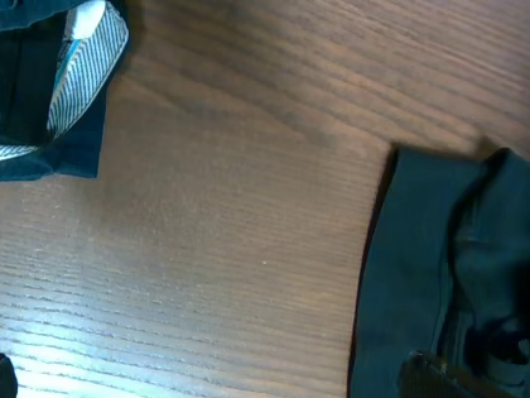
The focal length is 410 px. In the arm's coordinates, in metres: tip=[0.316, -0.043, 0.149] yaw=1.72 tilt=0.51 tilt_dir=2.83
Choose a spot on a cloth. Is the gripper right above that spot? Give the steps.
Cloth: pixel (485, 288)
Spot straight below the gripper: (144, 281)
Offset right in the image ≈ 0.249 m
Offset up in the image ≈ -0.009 m
Image right, in the arm's axes = (cos(yaw), sin(yaw)) = (cos(1.72), sin(1.72)) = (-0.149, 0.989)
Image up, in the arm's axes = (-sin(yaw), cos(yaw)) = (-0.989, -0.149)
Move = offset right · image right + offset up · image up = 0.249 · (-0.149, 0.989) + (-0.009) · (-0.989, -0.149) = (-0.028, 0.248) m
Target = tip + move = (0.316, -0.043) + (-0.028, 0.248) = (0.288, 0.205) m
Distance to move = √((-0.028)² + 0.248²) = 0.250 m
Lined up (within 0.02 m)? 0.250 ≥ 0.02, so no
